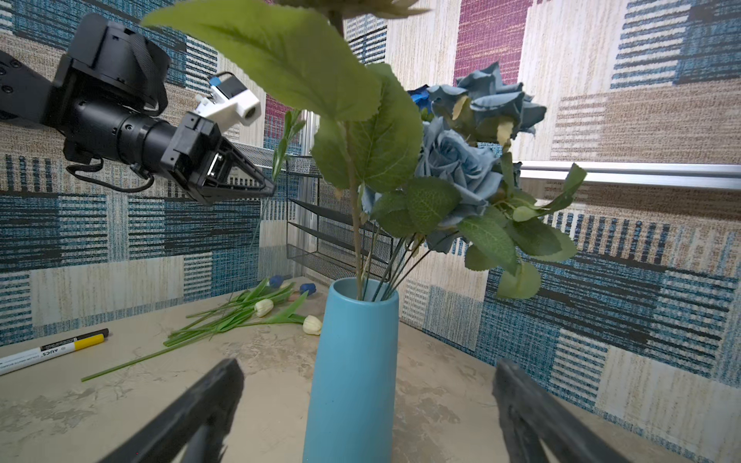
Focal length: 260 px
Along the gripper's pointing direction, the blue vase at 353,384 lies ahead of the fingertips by 9.0 cm.
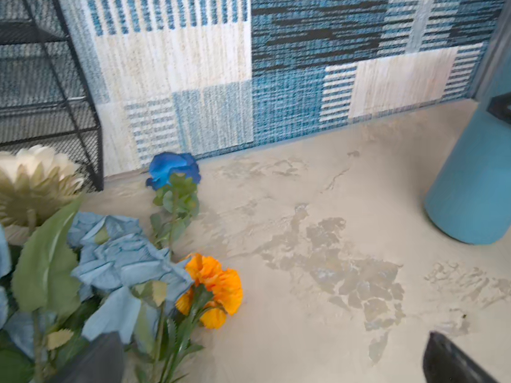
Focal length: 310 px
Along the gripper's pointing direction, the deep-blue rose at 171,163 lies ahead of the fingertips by 30.6 cm.
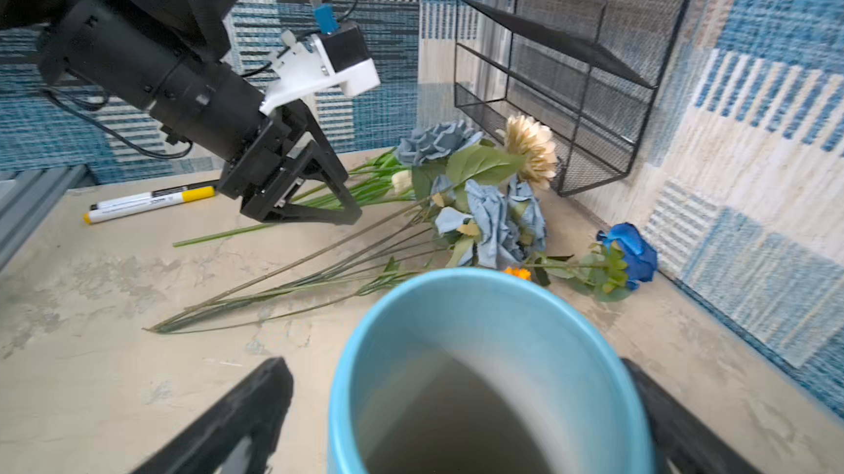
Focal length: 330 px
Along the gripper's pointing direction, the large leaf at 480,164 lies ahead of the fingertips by 28.1 cm.
